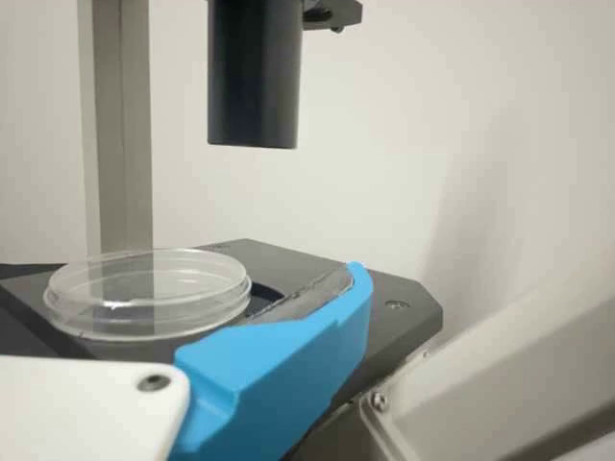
Operator: distance from camera to pixel (422, 180) (cm)?
Robot: 37.5 centimetres
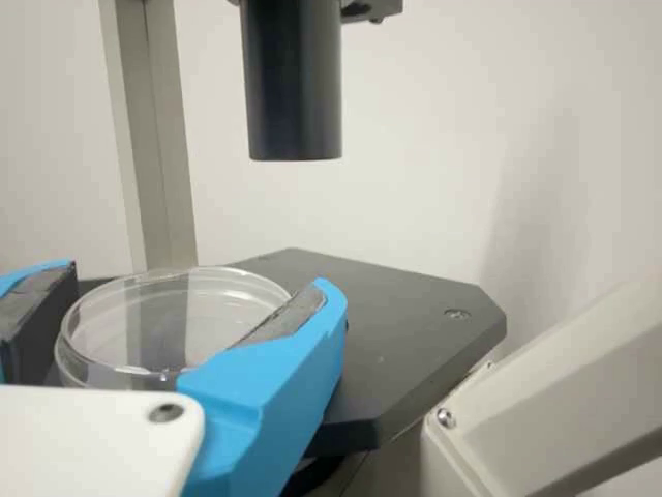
Operator: distance from camera to pixel (413, 141) (cm)?
Robot: 40.2 centimetres
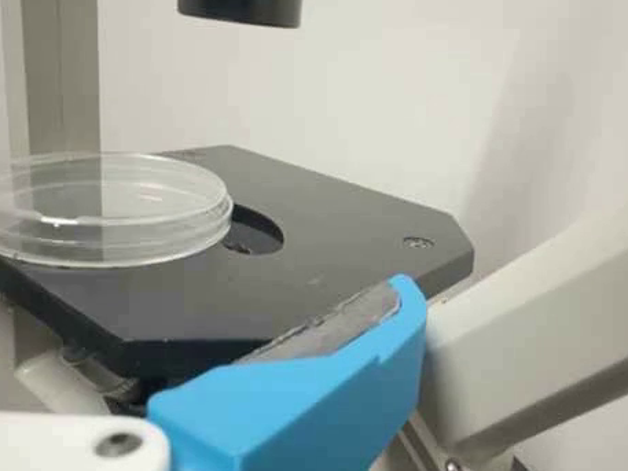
Operator: distance from camera to pixel (601, 35) (cm)?
Robot: 34.0 centimetres
